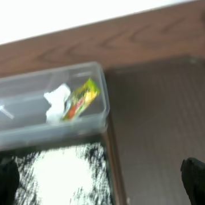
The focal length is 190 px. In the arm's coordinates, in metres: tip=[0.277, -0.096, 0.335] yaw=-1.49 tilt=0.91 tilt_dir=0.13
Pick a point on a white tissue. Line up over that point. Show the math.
White tissue: pixel (56, 102)
Going straight down, the gripper lands at: (106, 187)
Gap right in the image ≈ -0.125 m
Gap up in the image ≈ 0.192 m
Image right, in the arm's axes = (cos(yaw), sin(yaw)) = (cos(-1.49), sin(-1.49)) = (0.081, -0.997)
Image up, in the arm's axes = (-sin(yaw), cos(yaw)) = (0.997, 0.081)
Move = gap right × image right + gap up × image up = -0.125 × (0.081, -0.997) + 0.192 × (0.997, 0.081) = (0.181, 0.140) m
New position = tip + move = (0.277, -0.096) + (0.181, 0.140) = (0.458, 0.044) m
Length of the move = √(0.181² + 0.140²) = 0.229 m
Lined up before the move (within 0.02 m)? 0.229 ≥ 0.02, so no
